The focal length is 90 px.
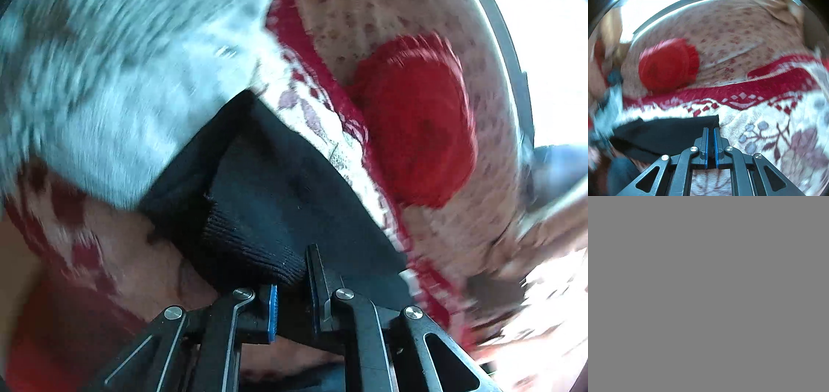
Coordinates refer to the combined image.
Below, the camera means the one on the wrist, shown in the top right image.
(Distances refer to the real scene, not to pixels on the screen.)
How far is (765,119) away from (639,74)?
0.680 meters

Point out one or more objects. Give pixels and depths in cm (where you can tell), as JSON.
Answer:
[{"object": "pants", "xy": [666, 132]}, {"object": "round red cushion", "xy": [667, 66], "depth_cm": 39.9}, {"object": "floral pillow", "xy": [738, 37], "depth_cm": 38.7}, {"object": "blue-clad knee", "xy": [619, 173]}]

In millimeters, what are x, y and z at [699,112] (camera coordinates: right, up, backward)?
(-30, -15, -274)

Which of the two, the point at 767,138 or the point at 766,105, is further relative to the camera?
the point at 766,105

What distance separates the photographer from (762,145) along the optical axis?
0.516 ft

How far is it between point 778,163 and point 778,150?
0.027m

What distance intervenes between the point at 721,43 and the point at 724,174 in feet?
1.812

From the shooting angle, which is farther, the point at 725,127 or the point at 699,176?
the point at 725,127

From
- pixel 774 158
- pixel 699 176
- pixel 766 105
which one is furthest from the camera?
pixel 766 105

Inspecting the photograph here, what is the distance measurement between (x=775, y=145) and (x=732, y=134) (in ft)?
0.336

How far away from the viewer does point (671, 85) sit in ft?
1.517

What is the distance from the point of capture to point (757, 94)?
0.262m

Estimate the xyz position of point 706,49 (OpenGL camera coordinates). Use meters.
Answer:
(-0.014, 0.315, -0.435)

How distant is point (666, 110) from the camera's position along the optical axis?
0.319m

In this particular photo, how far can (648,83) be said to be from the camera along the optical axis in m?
0.465

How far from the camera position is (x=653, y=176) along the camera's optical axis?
0.045m

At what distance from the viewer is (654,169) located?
4.9 cm

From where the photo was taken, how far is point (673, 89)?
1.576 ft
